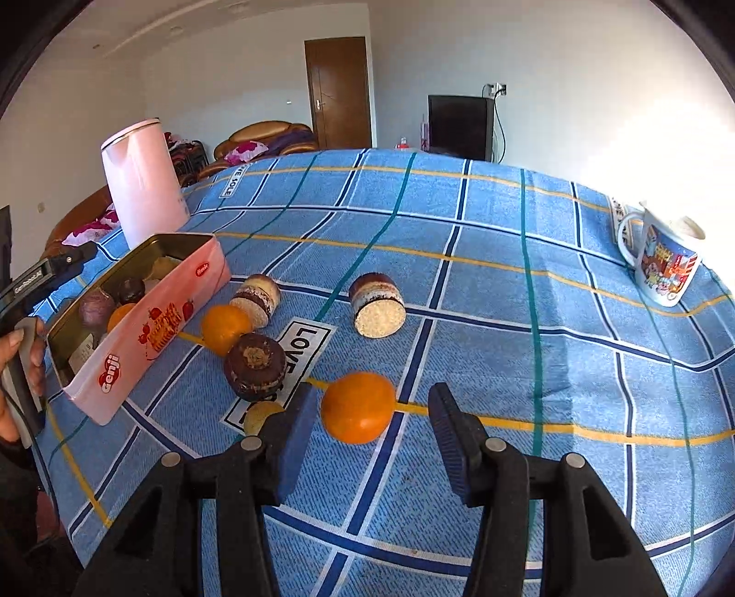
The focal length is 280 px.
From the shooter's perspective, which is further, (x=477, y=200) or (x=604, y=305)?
(x=477, y=200)

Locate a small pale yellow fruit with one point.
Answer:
(262, 416)

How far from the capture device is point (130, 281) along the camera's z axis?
0.232 m

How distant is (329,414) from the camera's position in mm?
126

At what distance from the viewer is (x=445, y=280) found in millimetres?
229

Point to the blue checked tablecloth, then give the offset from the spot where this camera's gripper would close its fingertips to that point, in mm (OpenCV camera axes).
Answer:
(506, 322), offset (96, -32, 58)

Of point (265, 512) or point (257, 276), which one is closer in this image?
point (265, 512)

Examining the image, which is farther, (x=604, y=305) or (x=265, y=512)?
(x=604, y=305)

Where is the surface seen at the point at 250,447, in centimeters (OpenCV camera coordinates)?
(-3.5, 3.8, 7.1)

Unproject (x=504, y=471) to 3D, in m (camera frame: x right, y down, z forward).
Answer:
(0.035, 0.041, 0.061)

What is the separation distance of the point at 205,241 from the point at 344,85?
173.30 inches

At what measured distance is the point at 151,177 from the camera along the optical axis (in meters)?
0.312

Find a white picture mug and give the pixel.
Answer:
[662,261]

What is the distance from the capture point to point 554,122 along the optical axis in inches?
33.96

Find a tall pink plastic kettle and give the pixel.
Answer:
(143, 184)

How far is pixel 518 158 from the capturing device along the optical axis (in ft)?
3.941

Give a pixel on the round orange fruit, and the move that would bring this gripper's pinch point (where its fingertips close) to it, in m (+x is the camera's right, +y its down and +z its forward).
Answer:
(358, 408), offset (-0.007, 0.005, -0.007)

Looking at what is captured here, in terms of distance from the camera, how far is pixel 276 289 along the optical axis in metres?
0.204

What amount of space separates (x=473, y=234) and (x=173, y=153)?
164.27 inches

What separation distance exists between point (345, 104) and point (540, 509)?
4.620m

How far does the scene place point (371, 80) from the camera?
3128mm

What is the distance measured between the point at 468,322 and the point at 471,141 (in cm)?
160.4
